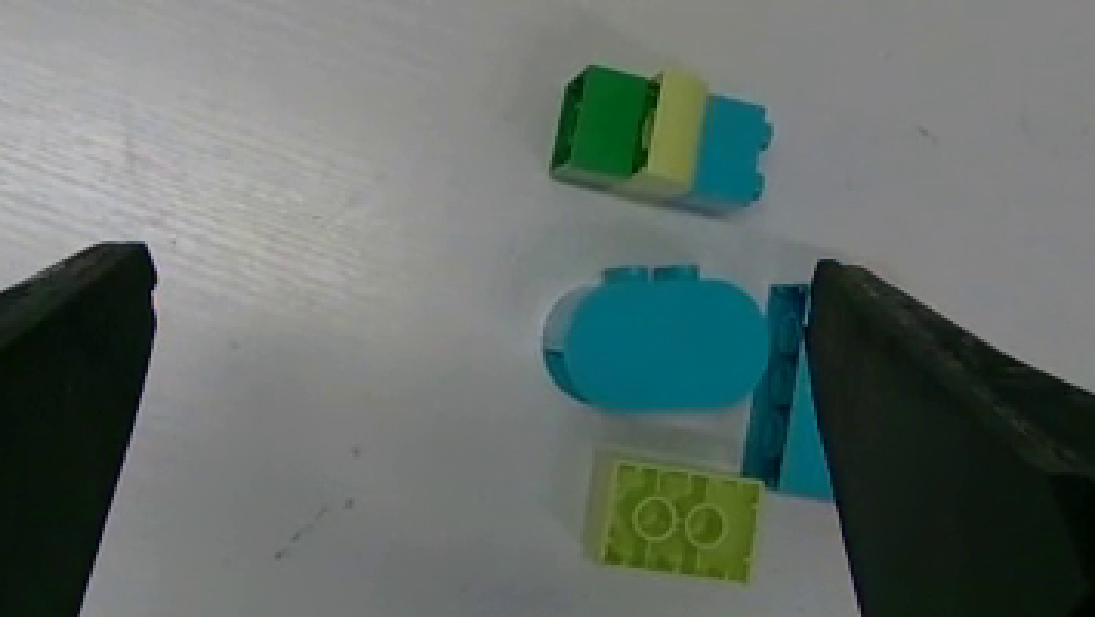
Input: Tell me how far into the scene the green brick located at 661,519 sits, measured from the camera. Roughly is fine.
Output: 36 centimetres
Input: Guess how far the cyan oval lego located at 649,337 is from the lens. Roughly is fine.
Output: 35 centimetres
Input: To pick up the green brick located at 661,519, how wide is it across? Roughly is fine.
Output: 3 centimetres
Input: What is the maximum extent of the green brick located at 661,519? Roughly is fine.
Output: 5 centimetres
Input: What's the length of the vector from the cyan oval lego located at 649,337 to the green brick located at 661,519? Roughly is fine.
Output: 6 centimetres
